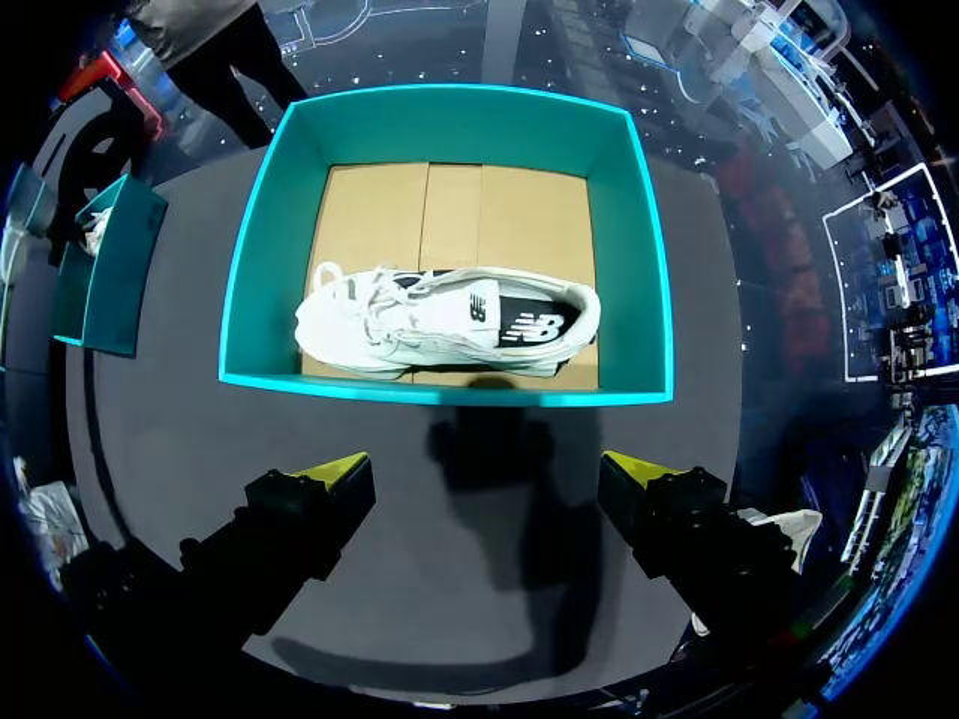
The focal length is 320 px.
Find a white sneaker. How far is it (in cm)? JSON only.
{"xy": [381, 322], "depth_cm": 25.6}
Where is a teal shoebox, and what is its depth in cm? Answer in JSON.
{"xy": [408, 123], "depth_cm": 28.6}
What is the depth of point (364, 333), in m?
0.262
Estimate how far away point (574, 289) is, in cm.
24.5
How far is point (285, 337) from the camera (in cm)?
30.4
